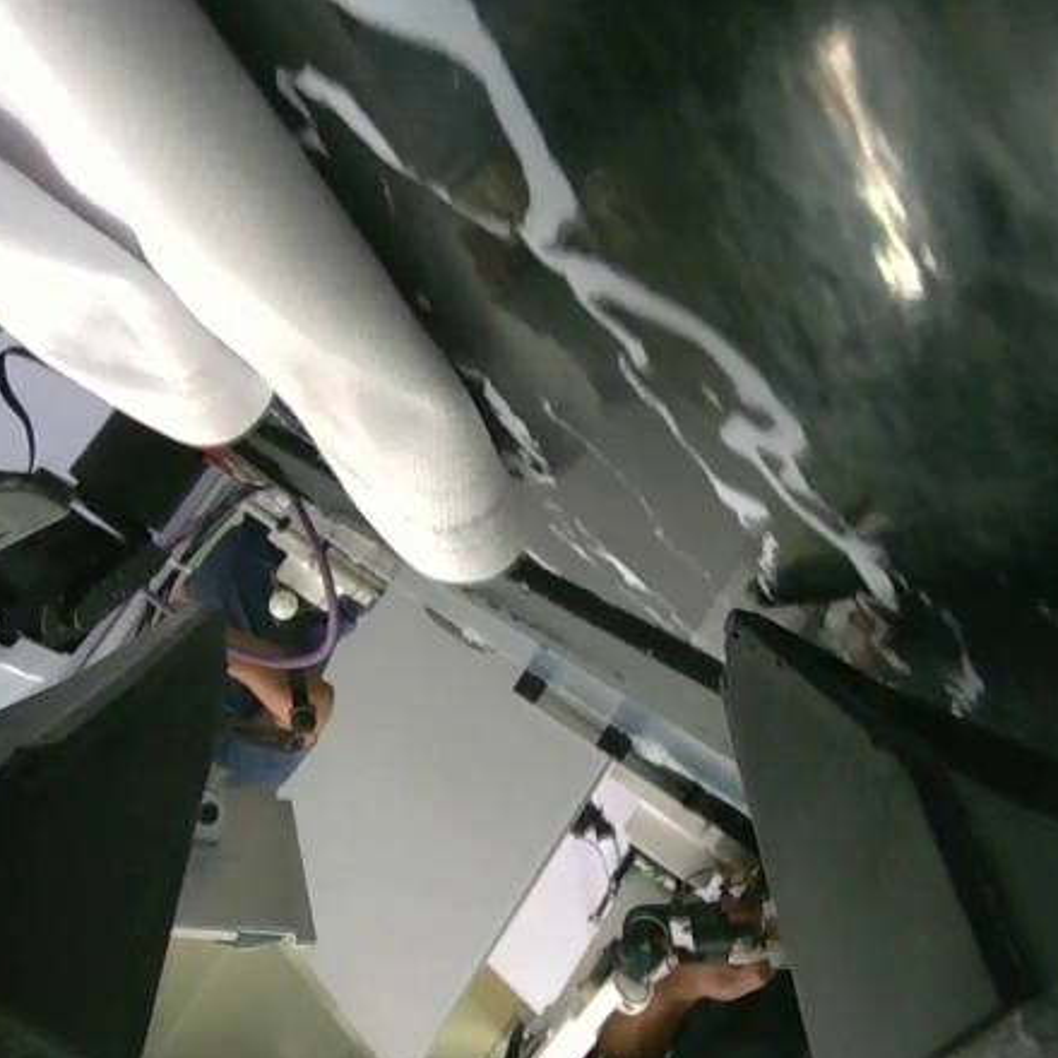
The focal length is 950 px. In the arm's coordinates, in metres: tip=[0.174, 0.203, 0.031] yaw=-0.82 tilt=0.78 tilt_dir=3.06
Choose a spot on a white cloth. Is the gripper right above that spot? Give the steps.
White cloth: pixel (3, 157)
Spot straight below the gripper: (566, 491)
Offset right in the image ≈ -0.099 m
Offset up in the image ≈ 0.020 m
Image right, in the arm's axes = (cos(yaw), sin(yaw)) = (cos(-0.82), sin(-0.82)) = (0.682, -0.731)
Image up, in the arm's axes = (-sin(yaw), cos(yaw)) = (0.731, 0.682)
Move = offset right · image right + offset up · image up = -0.099 · (0.682, -0.731) + 0.020 · (0.731, 0.682) = (-0.053, 0.086) m
New position = tip + move = (0.174, 0.203) + (-0.053, 0.086) = (0.121, 0.289) m
Distance to move = √((-0.053)² + 0.086²) = 0.101 m
Lined up (within 0.02 m)? 0.101 ≥ 0.02, so no
